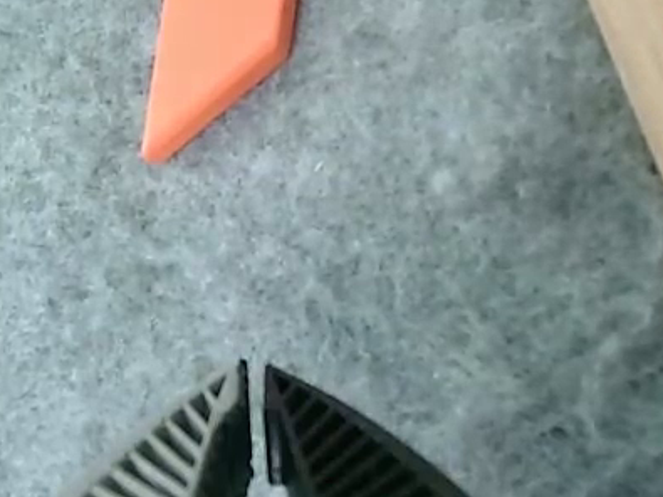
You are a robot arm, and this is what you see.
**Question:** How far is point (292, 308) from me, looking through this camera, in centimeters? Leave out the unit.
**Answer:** 14.5

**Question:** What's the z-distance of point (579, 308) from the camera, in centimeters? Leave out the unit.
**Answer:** 13.2

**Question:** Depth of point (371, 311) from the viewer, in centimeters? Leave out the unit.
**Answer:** 14.1

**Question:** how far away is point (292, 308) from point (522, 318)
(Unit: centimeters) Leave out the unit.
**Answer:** 4.3

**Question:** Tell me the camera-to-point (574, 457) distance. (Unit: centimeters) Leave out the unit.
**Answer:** 13.0

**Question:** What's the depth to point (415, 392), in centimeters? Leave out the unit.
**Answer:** 13.8

